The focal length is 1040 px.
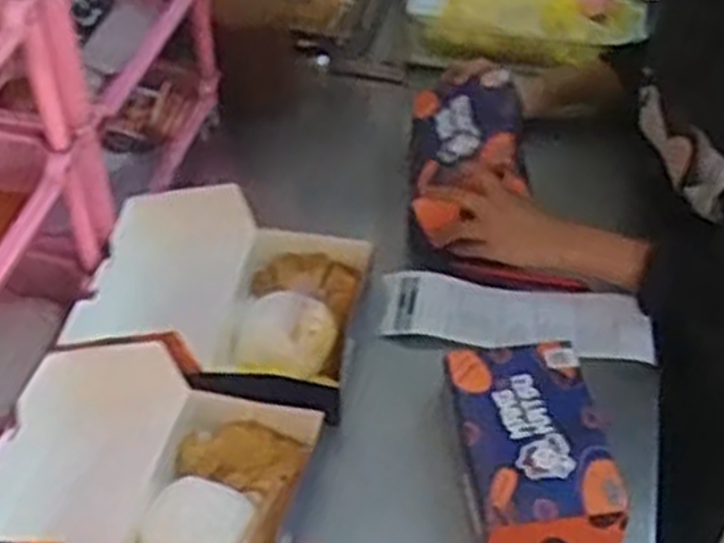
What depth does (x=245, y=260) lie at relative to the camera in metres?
1.01

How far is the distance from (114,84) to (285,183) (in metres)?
0.24

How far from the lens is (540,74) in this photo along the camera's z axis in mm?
1234

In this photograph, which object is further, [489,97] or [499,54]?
[499,54]

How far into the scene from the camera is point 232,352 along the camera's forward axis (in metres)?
0.95

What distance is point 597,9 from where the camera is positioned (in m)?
1.31

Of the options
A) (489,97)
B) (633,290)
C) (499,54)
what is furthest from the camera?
(499,54)

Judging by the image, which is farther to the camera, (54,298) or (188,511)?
(54,298)

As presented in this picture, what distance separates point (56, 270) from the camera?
99.1 centimetres

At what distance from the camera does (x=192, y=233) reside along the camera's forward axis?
38.80 inches

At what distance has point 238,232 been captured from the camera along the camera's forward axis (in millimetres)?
1005

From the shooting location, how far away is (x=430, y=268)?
1.04 m

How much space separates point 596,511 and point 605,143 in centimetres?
53.1

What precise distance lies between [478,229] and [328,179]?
12.45 inches

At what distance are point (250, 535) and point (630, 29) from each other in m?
0.81

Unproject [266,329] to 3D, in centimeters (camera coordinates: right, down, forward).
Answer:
(-8.2, 5.1, 92.1)

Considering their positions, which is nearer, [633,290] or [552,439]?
[552,439]

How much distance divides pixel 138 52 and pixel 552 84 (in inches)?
18.46

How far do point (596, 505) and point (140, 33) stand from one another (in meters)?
0.65

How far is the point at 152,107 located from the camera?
1.23 m

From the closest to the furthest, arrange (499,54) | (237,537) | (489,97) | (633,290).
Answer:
(237,537)
(633,290)
(489,97)
(499,54)

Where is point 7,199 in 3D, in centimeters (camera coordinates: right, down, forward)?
(-29.5, -6.0, 90.3)

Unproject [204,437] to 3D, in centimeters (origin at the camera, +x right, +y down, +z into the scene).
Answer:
(-12.9, 13.8, 87.1)
